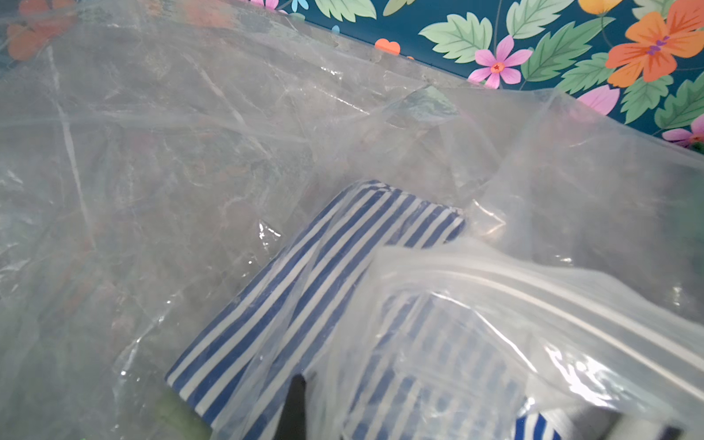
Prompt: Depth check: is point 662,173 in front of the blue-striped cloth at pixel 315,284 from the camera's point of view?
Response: nope

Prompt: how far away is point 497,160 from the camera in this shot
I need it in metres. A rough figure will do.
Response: about 0.31 m

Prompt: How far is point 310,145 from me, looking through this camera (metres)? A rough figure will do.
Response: about 0.26 m

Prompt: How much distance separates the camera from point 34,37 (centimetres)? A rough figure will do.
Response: about 24 cm

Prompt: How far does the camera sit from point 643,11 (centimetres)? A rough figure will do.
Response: about 31 cm

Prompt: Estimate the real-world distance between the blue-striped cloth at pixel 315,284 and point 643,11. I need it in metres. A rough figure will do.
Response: about 0.39 m

